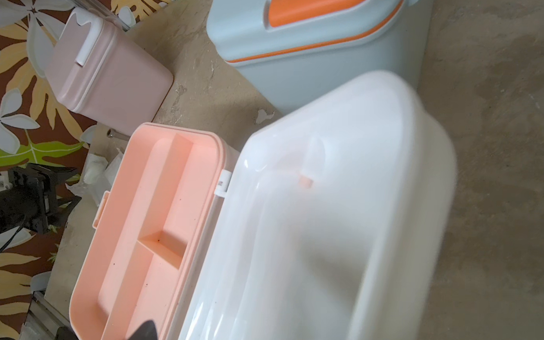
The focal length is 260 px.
What's the distance to the spot at [496, 237] from the camera position?
(1) 21.7 centimeters
(2) 42.5 centimeters
Answer:
(1) 21.7 centimeters
What's the z-distance of the spot at [201, 17] from the camera?
(1) 108.3 centimeters
(2) 55.2 centimeters
Answer:
(2) 55.2 centimeters
For my depth test, please say which of the spot at [11, 193] and the spot at [512, 202] is the farther object.
(1) the spot at [11, 193]
(2) the spot at [512, 202]
Answer:
(1) the spot at [11, 193]
What's the depth to the spot at [528, 71]?
(1) 41.5 centimeters
(2) 71.2 centimeters
(3) 24.1 centimeters
Answer:
(3) 24.1 centimeters
Who's closer to the camera, the spot at [96, 335] or the spot at [480, 276]?
(1) the spot at [480, 276]
(2) the spot at [96, 335]
Answer:
(1) the spot at [480, 276]
